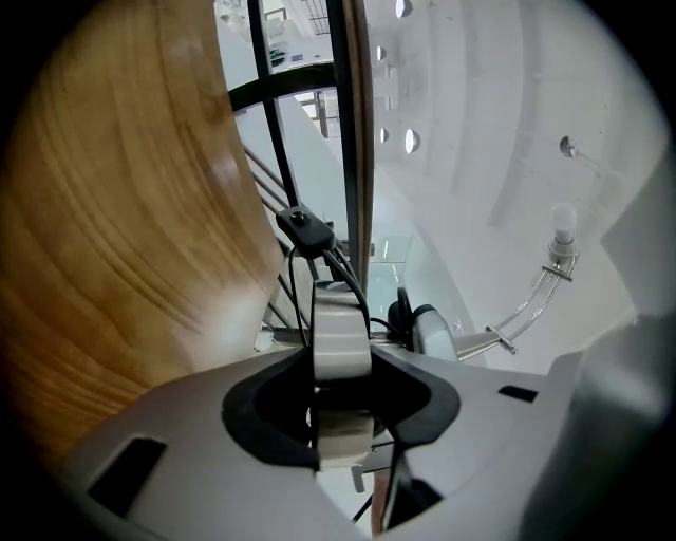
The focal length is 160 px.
**Distance of the point at 268,349 from the lens, in cm? Format: JSON**
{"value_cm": 143}

**What distance separates the point at 267,187 from the camera, in cm? Format: JSON**
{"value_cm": 176}

**Distance from camera to the point at 219,225: does it exceed 50 cm? Format: JSON**
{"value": false}

**Need depth of the point at 229,157 from the camera. In cm, please. Format: JSON**
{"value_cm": 23}

**Figure out the depth difference between the point at 464,240 and the closer point at 418,340
In cm, please. Format: JSON**
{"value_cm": 198}

